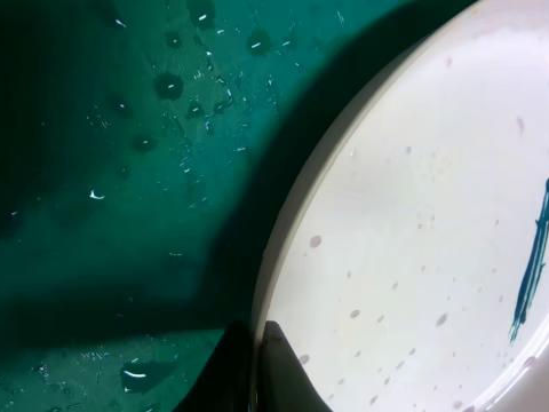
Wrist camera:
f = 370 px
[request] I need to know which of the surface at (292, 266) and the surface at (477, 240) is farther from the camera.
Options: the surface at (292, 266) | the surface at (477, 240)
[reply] the surface at (477, 240)
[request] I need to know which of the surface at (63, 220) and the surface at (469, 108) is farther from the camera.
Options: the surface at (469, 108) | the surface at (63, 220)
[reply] the surface at (469, 108)
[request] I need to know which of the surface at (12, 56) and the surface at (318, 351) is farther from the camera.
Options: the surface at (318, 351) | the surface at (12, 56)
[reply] the surface at (318, 351)
